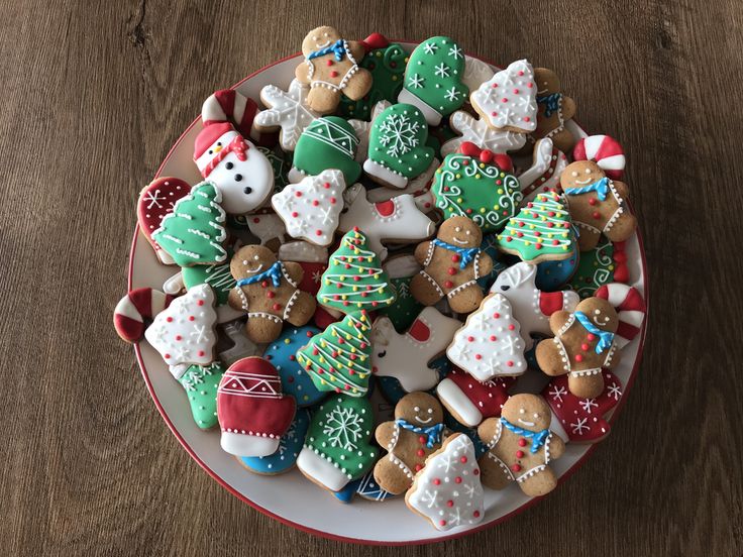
(1) Estimate the distance that separates the white plate near [295, 486] and the pile of cookies near [393, 276]. A rough figure will do. Say it as you would aloud.
Solution: sixteen centimetres
(2) What's the camera's distance to the pile of cookies? A rough figure will do. Say it as you would aloud.
Solution: seventy centimetres
(3) Please report the distance between the lens and the white plate near [295, 486]. A rough figure will do. Say it as you would aloud.
Solution: sixty-seven centimetres
(4) I want to know how far the decorated sugar cookie near [449, 486] is from the camera. A rough figure will do. Say it as you would aloud.
Solution: sixty-four centimetres
(5) Looking at this photo, what's the depth of the spot at pixel [254, 3]? A rough figure will do. Say it as you would aloud.
Solution: eighty-six centimetres
(6) Could you work out the distance between the spot at pixel [340, 307] and the decorated sugar cookie near [449, 486]? A rough figure will do. Say it as you would aloud.
Solution: thirteen centimetres
(7) distance from camera to the spot at pixel [684, 60]? A rough figure will do. Say it as you would aloud.
Solution: eighty-five centimetres
